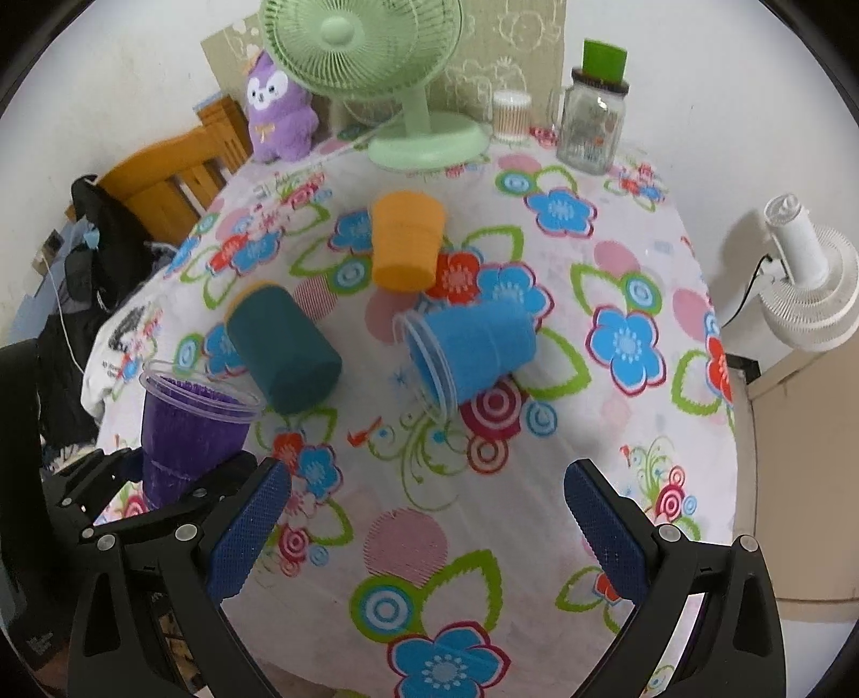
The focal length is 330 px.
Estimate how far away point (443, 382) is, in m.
0.185
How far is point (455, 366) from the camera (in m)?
0.188
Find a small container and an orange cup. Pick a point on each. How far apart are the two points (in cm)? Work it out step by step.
Small container: at (510, 116), depth ~ 35.1 cm
Orange cup: at (406, 242), depth ~ 24.9 cm
Difference across the image ~ 28.3 cm
Depth difference = 35.1 - 24.9 = 10.2 cm
Total distance = sqrt(difference across the image**2 + depth difference**2) = sqrt(28.3**2 + 10.2**2) = 30.1 cm
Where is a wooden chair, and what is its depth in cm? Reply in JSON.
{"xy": [177, 172], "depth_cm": 50.6}
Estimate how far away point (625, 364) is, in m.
0.241
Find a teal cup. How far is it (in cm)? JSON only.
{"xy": [285, 349], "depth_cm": 22.1}
